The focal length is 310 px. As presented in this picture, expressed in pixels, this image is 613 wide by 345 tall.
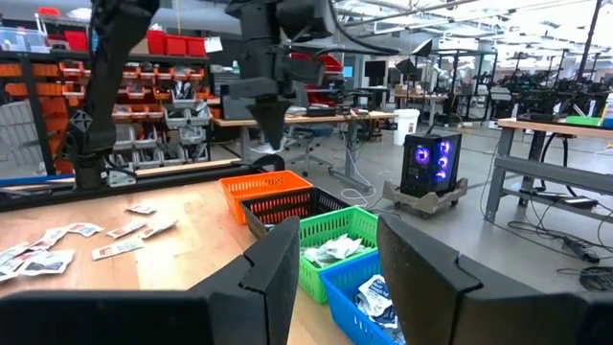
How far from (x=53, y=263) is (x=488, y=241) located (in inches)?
94.06

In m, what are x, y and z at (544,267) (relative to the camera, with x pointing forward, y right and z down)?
(1.845, 1.422, 0.560)

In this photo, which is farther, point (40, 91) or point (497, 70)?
point (497, 70)

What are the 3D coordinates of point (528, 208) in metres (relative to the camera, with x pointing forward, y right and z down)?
(2.713, 1.944, 0.299)

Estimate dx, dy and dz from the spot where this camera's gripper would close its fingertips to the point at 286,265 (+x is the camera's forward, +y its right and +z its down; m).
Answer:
(-0.033, -0.016, 0.004)

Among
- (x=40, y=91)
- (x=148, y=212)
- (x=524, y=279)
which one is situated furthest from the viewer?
(x=40, y=91)

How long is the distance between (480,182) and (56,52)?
3.691m

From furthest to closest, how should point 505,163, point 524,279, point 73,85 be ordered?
point 505,163
point 73,85
point 524,279

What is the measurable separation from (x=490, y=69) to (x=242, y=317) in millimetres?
5842

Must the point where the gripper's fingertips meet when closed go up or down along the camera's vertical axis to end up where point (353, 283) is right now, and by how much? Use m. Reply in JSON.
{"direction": "down", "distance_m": 0.100}

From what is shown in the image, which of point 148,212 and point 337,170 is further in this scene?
point 337,170

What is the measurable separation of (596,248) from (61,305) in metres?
2.859

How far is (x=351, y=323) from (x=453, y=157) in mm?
2598

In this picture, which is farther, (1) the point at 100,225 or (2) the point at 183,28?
(2) the point at 183,28

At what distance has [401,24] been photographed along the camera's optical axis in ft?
16.278

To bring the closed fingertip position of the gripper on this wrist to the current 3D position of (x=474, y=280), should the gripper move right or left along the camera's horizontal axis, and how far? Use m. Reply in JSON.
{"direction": "right", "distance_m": 0.023}

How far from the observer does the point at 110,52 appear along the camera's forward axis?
1.751ft

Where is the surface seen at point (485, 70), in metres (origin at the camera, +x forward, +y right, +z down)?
(4.928, 2.838, -1.665)

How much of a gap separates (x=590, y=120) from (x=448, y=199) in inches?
40.53

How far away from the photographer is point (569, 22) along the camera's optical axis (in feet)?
14.478

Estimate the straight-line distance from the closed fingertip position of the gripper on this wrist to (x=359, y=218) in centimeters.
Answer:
36.5

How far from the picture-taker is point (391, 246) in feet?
0.299

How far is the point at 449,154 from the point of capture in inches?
99.80

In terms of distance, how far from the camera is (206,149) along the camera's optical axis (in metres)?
2.356

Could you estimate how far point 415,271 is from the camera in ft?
0.250

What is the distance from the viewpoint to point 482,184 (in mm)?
3204

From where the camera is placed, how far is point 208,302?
3.4cm
